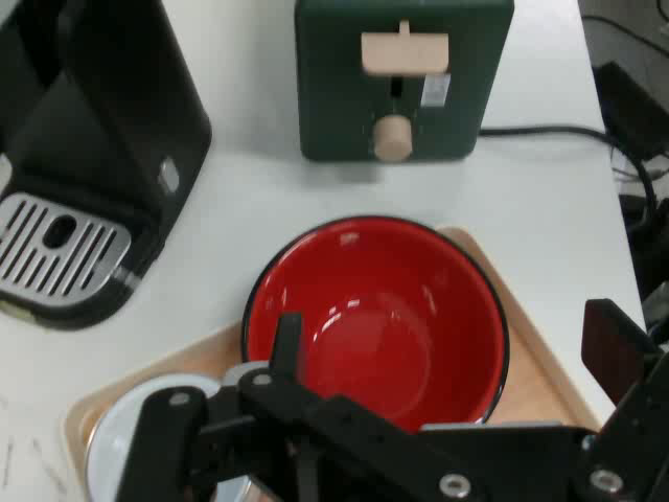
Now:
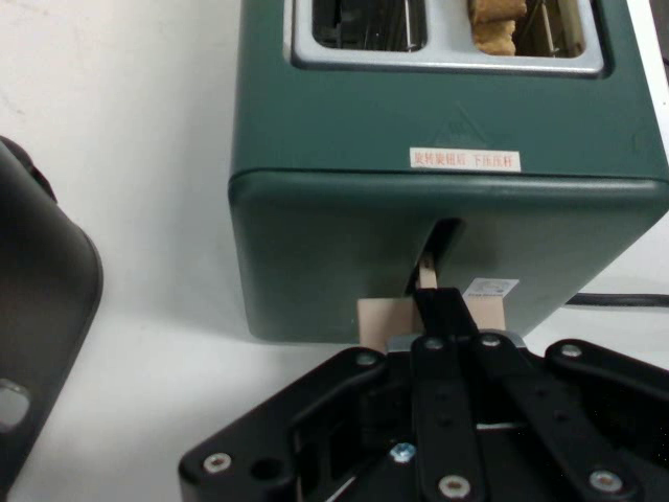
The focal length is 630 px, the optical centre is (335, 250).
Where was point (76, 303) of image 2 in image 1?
[201, 135]
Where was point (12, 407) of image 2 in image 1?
[172, 177]
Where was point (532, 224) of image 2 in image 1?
[447, 25]
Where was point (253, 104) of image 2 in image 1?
out of view
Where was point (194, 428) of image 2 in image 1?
[272, 209]
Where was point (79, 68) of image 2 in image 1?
[187, 14]
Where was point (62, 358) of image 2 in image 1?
[194, 166]
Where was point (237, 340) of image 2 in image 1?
[296, 163]
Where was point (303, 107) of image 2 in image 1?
out of view
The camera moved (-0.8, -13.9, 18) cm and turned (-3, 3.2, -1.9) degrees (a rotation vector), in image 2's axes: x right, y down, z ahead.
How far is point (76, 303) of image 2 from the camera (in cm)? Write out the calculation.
In image 1: (201, 135)
Lens distortion: small
Corrected for the turn = (201, 135) rotated by (3, -3.2, 1.9) degrees = (167, 94)
Shift in y = 94 - 303 = -209 px
Pixels from centre = 94 - 250 = -156 px
Depth = (focal length × move down - pixels from centre × move ahead) / shift = (630 × (-13.9) - (-156) × 18) / (-209) = (-8757 - (-2808)) / (-209) = -5949 / (-209) = 28.5 cm
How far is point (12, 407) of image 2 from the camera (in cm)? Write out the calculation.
In image 1: (172, 177)
Lens distortion: small
Corrected for the turn = (172, 177) rotated by (3, -3.2, 1.9) degrees = (136, 136)
Shift in y = 136 - 407 = -271 px
Pixels from centre = 136 - 250 = -114 px
Depth = (focal length × move down - pixels from centre × move ahead) / shift = (630 × (-13.9) - (-114) × 18) / (-271) = (-8757 - (-2052)) / (-271) = -6705 / (-271) = 24.7 cm
